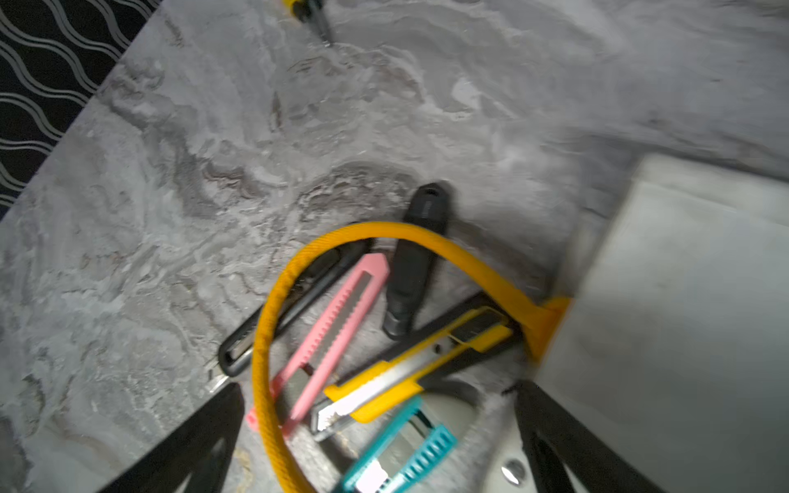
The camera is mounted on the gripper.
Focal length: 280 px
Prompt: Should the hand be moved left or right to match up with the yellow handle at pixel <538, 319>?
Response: Right.

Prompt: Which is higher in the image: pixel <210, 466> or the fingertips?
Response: The fingertips.

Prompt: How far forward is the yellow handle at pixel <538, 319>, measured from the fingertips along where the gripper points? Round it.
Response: Approximately 2 in.

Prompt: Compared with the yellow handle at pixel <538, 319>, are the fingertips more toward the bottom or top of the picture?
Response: Bottom.

